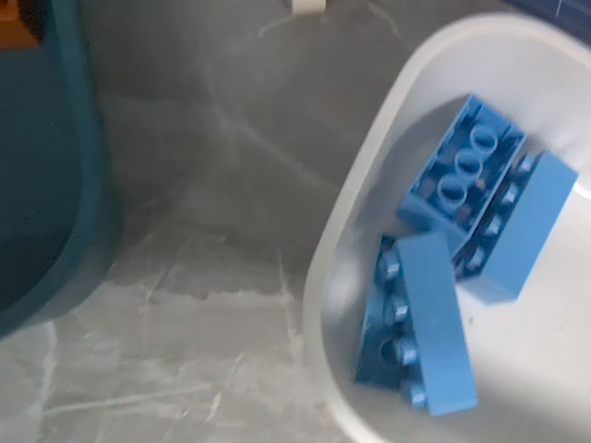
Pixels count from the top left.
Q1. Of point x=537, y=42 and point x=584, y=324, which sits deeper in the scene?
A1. Point x=584, y=324, by depth.

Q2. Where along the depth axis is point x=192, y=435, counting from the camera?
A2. 21.9 centimetres.

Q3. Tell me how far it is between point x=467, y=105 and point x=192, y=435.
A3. Roughly 18.0 centimetres.

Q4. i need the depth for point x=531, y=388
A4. Maybe 22.0 centimetres.

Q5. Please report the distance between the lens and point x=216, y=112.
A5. 24.8 centimetres, roughly.

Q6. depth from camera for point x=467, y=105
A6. It's 22.4 centimetres away.

